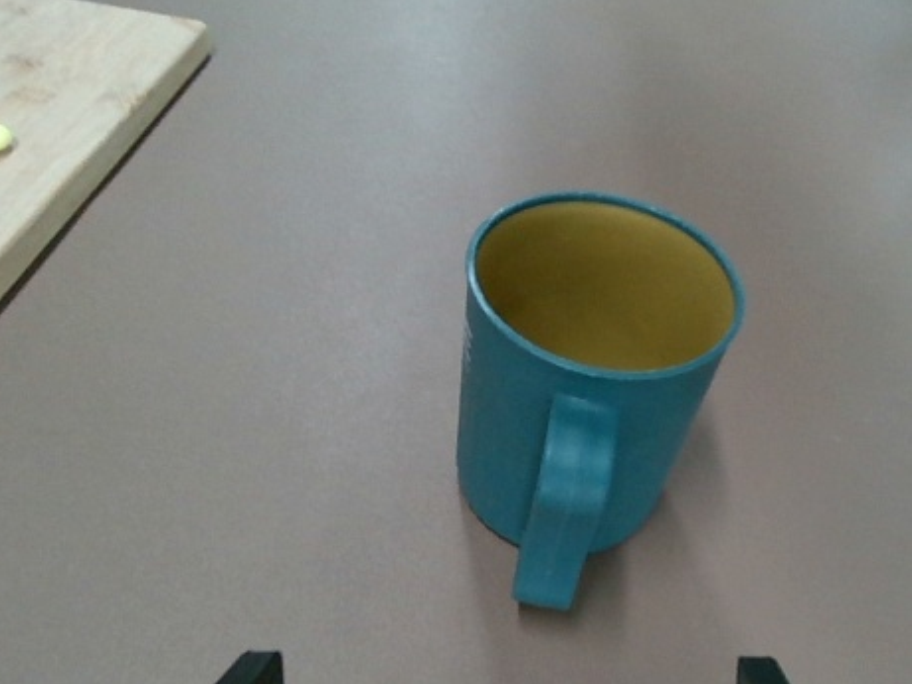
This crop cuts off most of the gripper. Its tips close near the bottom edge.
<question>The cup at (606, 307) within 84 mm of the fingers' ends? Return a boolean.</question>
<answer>false</answer>
